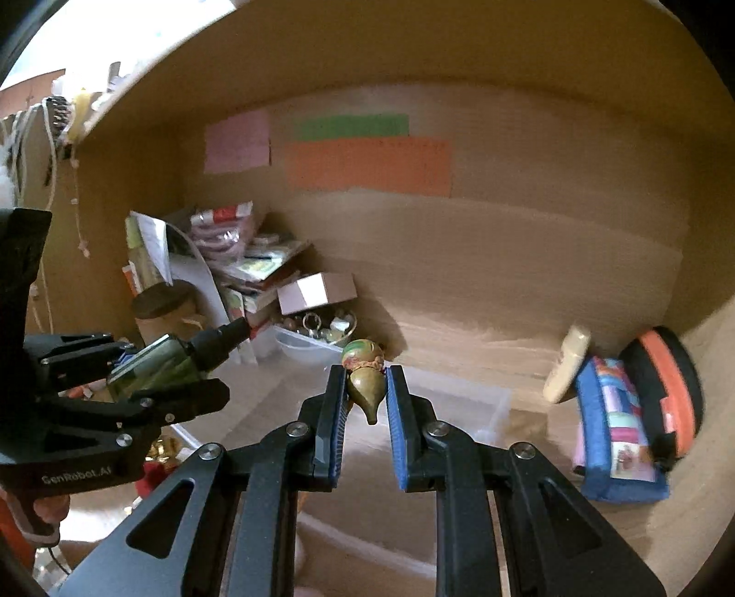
1. The spot at (484, 372) — depth in millimetres?
About 343 mm.
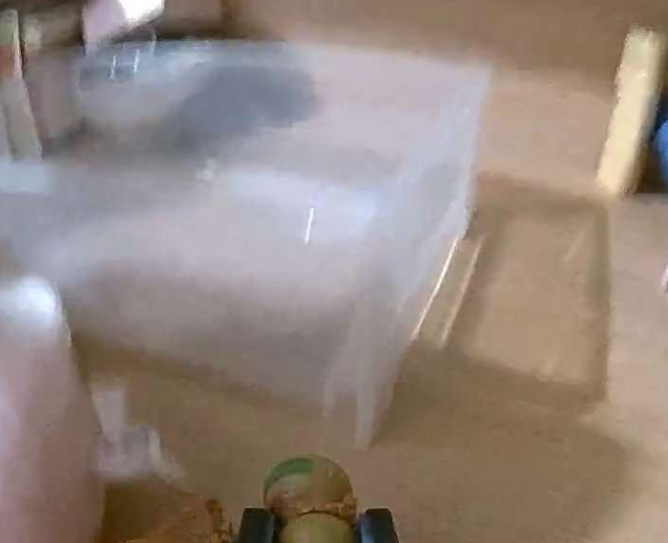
2. The spot at (285, 490) — depth in millimetres?
About 115 mm.
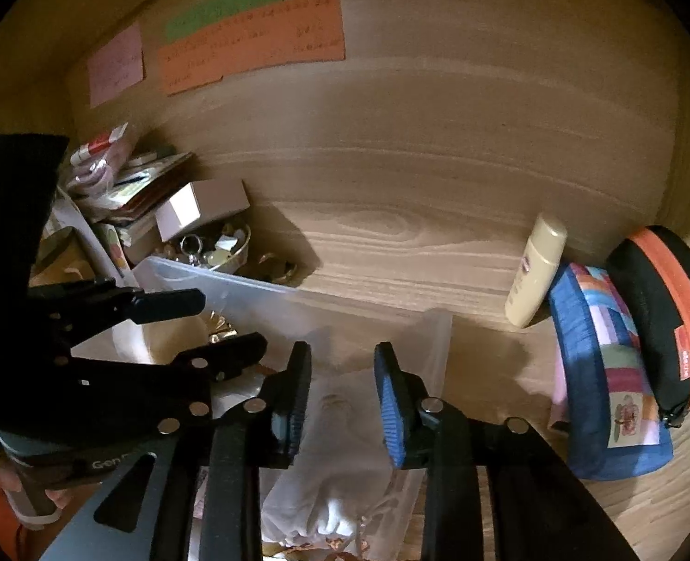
3. The spot at (165, 174) — depth in millimetres?
About 238 mm.
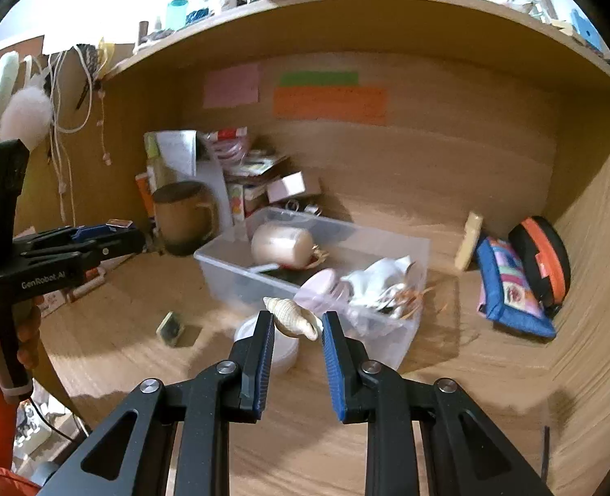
4. The spot at (235, 287) — depth in millimetres?
About 278 mm.
